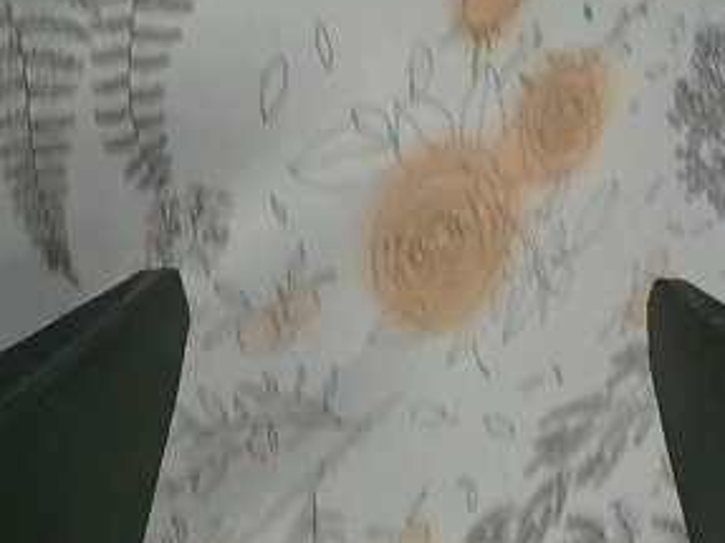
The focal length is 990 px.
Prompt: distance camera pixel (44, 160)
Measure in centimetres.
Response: 17.0 centimetres.

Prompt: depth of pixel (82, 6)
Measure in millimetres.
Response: 164 millimetres from the camera.

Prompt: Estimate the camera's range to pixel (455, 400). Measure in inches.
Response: The camera is 9.6 inches from pixel (455, 400).

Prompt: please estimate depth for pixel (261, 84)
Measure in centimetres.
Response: Estimated at 18.7 centimetres.

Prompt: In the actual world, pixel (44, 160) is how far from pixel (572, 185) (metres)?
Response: They're about 0.128 metres apart.

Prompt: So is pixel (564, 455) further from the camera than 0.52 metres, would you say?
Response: No.

